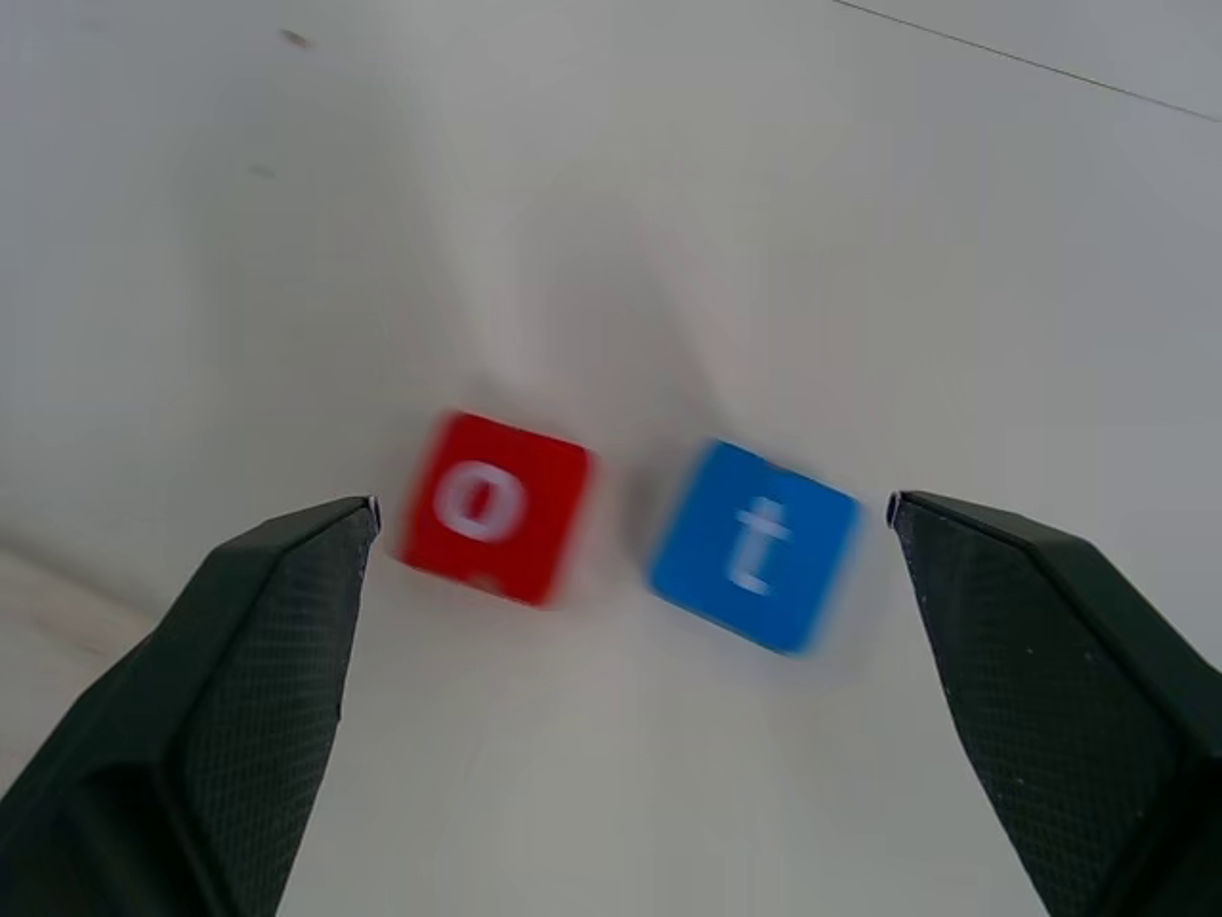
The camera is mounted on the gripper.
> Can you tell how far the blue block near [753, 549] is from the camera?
Close to 14cm.
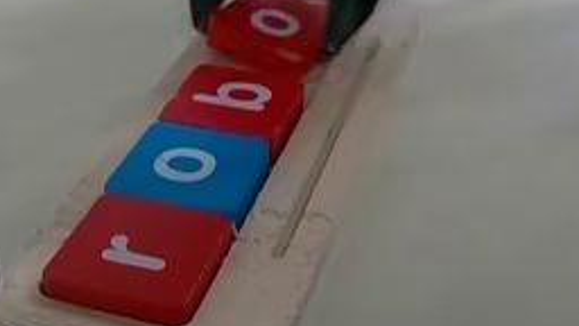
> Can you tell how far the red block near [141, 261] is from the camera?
Close to 19cm.
